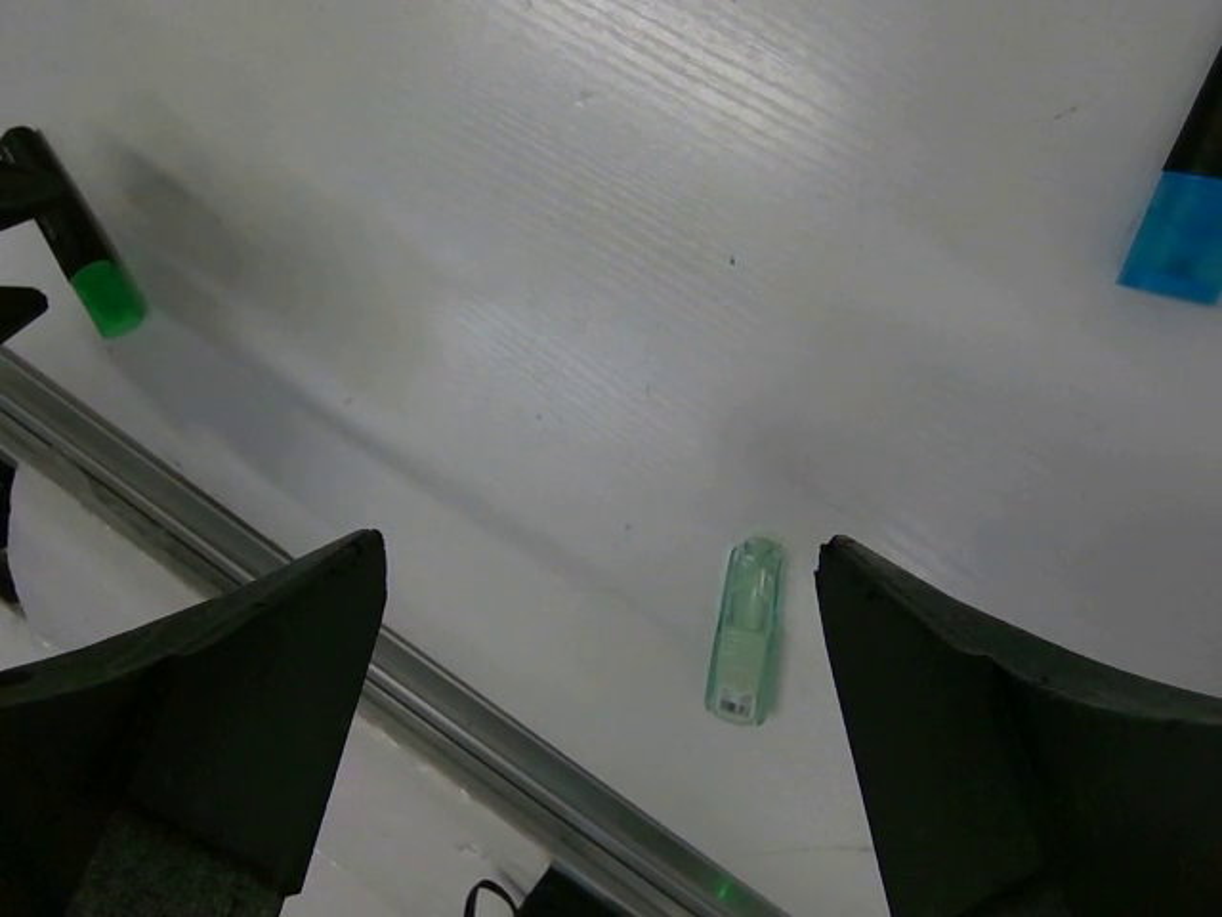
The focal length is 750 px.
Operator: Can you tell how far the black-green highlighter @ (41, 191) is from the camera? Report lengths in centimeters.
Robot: The camera is 35.8 centimeters from the black-green highlighter @ (41, 191).
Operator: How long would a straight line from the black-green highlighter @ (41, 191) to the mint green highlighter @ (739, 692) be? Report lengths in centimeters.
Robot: About 40.3 centimeters.
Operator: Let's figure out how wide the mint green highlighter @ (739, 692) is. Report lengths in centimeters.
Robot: My estimate is 2.5 centimeters.
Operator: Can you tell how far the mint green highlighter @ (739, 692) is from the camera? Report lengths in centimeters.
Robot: Roughly 31.2 centimeters from the viewpoint.
